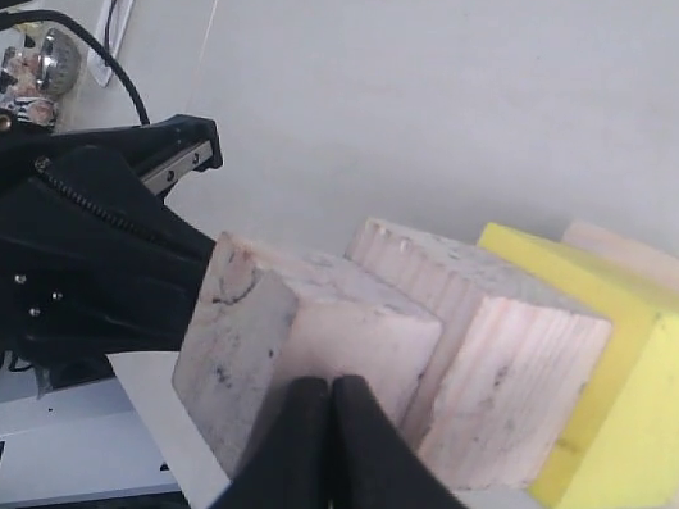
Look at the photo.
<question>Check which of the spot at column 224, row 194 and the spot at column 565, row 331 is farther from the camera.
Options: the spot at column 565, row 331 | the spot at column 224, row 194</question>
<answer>the spot at column 224, row 194</answer>
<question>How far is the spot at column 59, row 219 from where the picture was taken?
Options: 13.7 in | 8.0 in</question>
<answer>8.0 in</answer>
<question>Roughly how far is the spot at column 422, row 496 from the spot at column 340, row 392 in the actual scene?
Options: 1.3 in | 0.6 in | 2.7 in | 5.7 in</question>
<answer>1.3 in</answer>
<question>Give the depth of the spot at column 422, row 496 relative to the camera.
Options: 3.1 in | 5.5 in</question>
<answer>3.1 in</answer>
